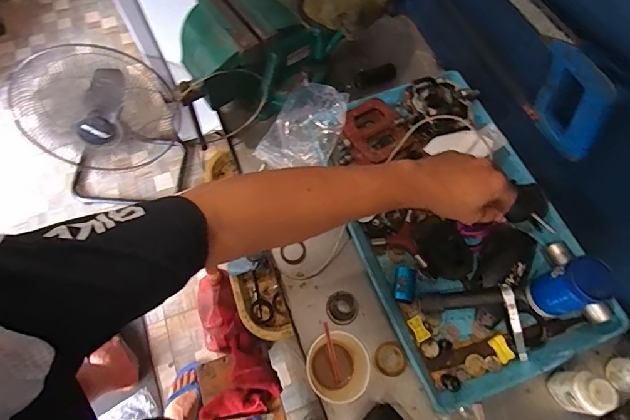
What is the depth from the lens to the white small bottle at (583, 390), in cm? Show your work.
Edges: (546, 386), (619, 398)
True span across the line of sight ≈ 8.8 cm
Span in pixels = √((619 - 546)² + (398 - 386)²) = 74 px
Focal length ≈ 400 px
Distance = focal length × true span / span in pixels = 400 × 8.8 / 74 = 47.6 cm
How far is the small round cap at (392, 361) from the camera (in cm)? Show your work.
Edges: (390, 341), (390, 377)
True span across the line of sight ≈ 4.7 cm
Span in pixels = 377 - 341 = 36 px
Distance = focal length × true span / span in pixels = 400 × 4.7 / 36 = 52.2 cm
